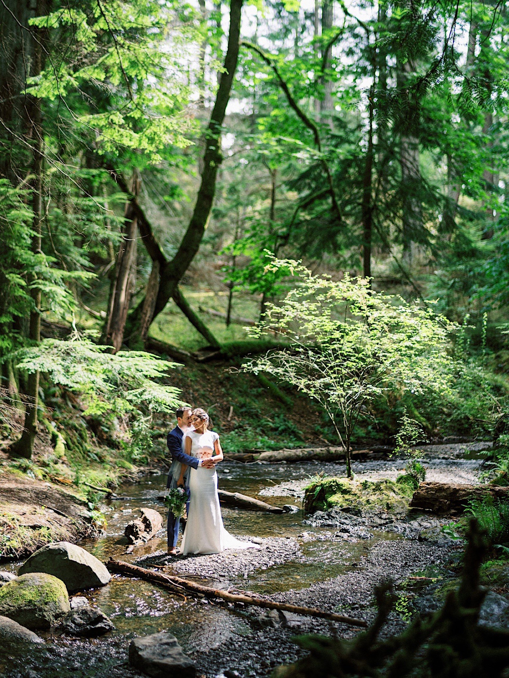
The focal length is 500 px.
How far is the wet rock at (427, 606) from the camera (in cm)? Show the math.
Edges: (414, 607), (444, 599)
Actual size ≈ 26.9 cm
Size in the image = √((444 - 414)² + (607 - 599)²) = 31 px
Depth = focal length × actual size / size in the image = 500 × 26.9 / 31 = 433.9 cm
